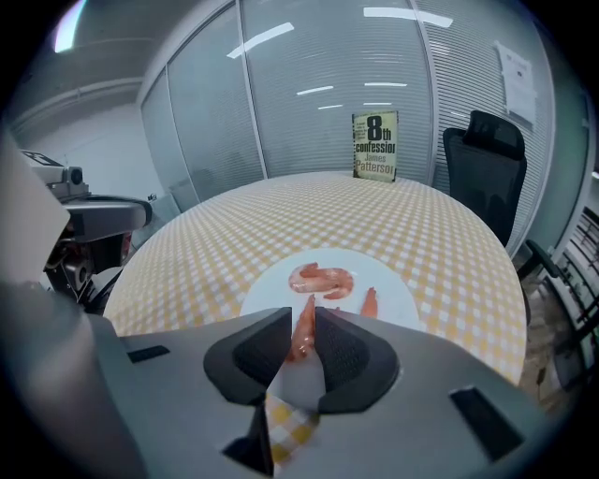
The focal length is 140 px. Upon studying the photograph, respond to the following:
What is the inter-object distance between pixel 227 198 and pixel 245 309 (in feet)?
1.802

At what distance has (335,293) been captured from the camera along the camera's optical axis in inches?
4.91

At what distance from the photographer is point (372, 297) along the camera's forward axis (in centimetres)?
11.3

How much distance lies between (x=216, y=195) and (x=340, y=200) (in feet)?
4.668

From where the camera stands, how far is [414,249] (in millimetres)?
161

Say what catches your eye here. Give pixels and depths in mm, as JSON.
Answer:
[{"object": "book", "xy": [374, 145], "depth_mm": 411}, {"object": "curled shrimp", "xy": [323, 278], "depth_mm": 140}, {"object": "straight shrimp", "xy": [370, 302], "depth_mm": 110}]

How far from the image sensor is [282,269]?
0.517 feet

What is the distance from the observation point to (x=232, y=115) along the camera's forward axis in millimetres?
792

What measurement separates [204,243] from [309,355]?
26.6 cm

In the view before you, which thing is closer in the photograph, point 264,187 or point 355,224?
point 355,224

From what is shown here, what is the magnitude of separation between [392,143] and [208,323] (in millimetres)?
607

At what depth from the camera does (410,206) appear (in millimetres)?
269

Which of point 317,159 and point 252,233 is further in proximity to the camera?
point 317,159

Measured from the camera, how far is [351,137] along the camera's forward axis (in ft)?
2.207

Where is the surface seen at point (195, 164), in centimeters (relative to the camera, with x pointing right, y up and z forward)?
(-109.9, 78.2, 118.5)

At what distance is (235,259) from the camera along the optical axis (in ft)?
0.651

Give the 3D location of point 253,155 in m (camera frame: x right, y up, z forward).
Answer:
(-0.350, 0.619, 0.941)

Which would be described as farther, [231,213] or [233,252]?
[231,213]
